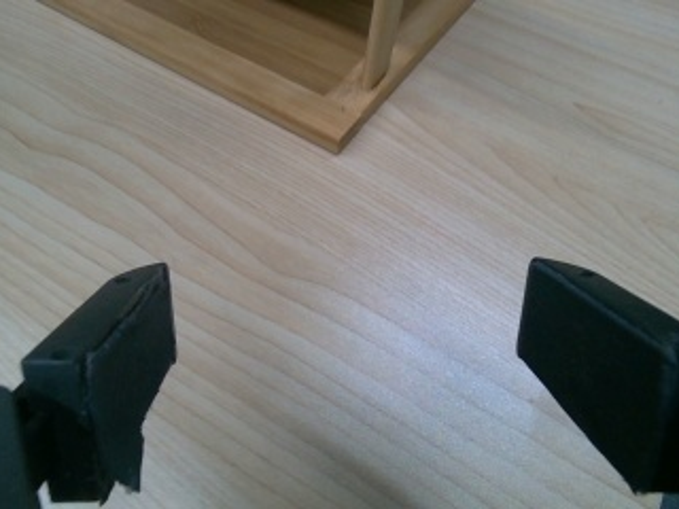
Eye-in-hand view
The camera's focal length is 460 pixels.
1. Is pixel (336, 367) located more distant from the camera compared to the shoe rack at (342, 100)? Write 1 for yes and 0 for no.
0
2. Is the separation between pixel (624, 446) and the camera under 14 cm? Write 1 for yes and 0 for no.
1
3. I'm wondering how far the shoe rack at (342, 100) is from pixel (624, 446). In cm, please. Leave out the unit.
18.6
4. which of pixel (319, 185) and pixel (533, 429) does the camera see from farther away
pixel (319, 185)
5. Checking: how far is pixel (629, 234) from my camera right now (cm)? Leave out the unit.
20.4
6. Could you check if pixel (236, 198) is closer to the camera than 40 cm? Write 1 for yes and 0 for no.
1
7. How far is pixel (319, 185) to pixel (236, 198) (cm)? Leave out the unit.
3.7
